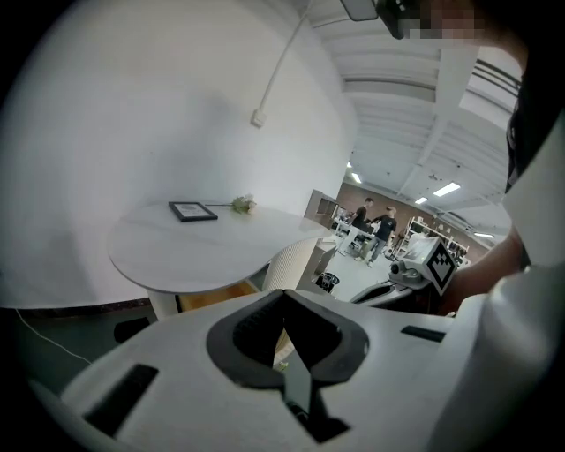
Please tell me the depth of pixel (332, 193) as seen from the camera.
The depth is 2163 mm.
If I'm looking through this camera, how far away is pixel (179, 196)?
I'd estimate 594 mm.
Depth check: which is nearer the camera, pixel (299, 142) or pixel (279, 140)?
Pixel (279, 140), I think.
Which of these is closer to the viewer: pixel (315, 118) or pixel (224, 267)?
Pixel (224, 267) is closer to the camera.
